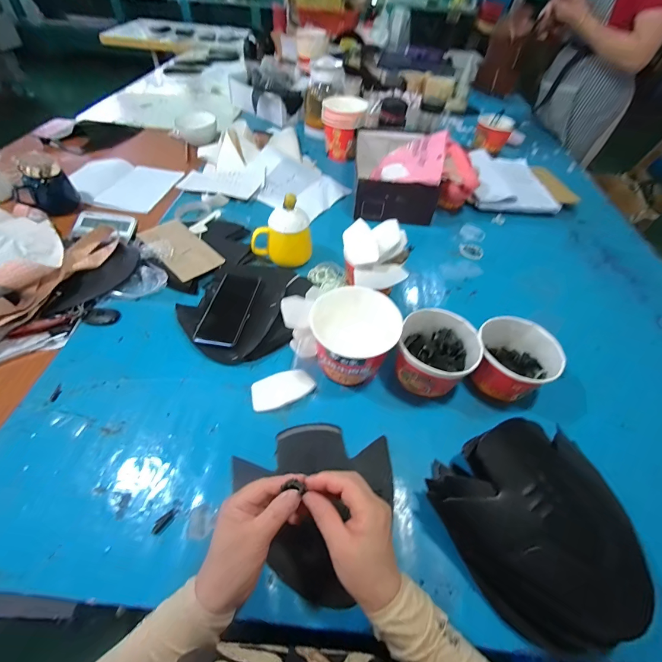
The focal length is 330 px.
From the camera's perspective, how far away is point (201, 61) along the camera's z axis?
1.602 metres

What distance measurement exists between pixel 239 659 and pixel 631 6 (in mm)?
1661

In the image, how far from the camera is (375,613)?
0.286 metres

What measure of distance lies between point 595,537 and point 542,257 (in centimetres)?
60.6

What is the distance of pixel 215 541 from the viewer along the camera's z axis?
0.313m

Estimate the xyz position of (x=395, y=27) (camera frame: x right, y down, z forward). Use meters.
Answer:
(0.309, -1.442, 1.574)

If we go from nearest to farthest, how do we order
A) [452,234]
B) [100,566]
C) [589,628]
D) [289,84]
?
[589,628] < [100,566] < [452,234] < [289,84]

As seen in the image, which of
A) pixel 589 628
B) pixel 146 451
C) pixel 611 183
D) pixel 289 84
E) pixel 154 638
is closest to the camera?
pixel 154 638

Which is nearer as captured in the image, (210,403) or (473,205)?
(210,403)

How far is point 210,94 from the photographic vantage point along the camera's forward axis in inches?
53.72

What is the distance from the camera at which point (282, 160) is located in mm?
907

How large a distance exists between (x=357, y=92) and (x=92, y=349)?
4.210ft

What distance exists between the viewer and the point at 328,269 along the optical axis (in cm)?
69.2

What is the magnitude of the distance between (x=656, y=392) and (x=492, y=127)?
35.32 inches

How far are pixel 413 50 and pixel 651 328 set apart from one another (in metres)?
1.631

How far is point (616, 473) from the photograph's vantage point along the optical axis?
44.1cm

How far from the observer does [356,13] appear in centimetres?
138.2

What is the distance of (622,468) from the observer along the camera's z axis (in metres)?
0.443

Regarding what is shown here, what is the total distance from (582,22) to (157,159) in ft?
4.604

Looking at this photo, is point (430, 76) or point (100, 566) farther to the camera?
point (430, 76)

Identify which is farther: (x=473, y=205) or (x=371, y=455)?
(x=473, y=205)

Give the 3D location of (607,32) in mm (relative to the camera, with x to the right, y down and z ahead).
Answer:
(838, -906, 1005)

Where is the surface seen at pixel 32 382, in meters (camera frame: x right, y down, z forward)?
(-0.454, 0.079, 0.504)
